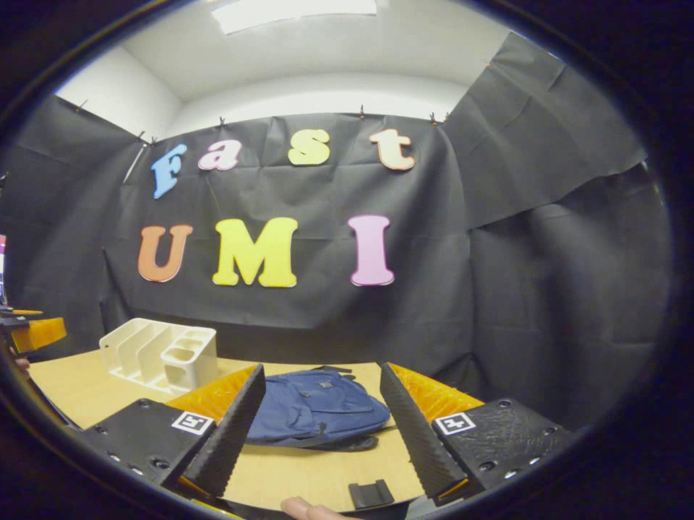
Prompt: Depth check: which is nearer the camera, the blue schoolbag at column 314, row 408 or the spot at pixel column 177, row 269? Tell me briefly.
Response: Looks like the blue schoolbag at column 314, row 408.

Prompt: In terms of distance to the camera, which is greater: the spot at pixel column 303, row 360 or the spot at pixel column 522, row 271? Tell me briefly.
Response: The farther one is the spot at pixel column 303, row 360.

Prompt: In the actual world, the spot at pixel column 450, row 139 is how far from the blue schoolbag at column 314, row 408? A rough figure will do. Tell me briefly.
Response: Around 1359 mm.

Prompt: depth of the spot at pixel column 440, row 193
A rough figure will do. Tell me briefly.
Response: Somewhere near 921 mm.

Prompt: i need the depth for the spot at pixel column 333, row 256
A rough figure will do. Tell me briefly.
Response: I'd say 897 mm.

Prompt: Find out if the spot at pixel column 152, row 167 is farther than 470 mm from the camera
Response: yes

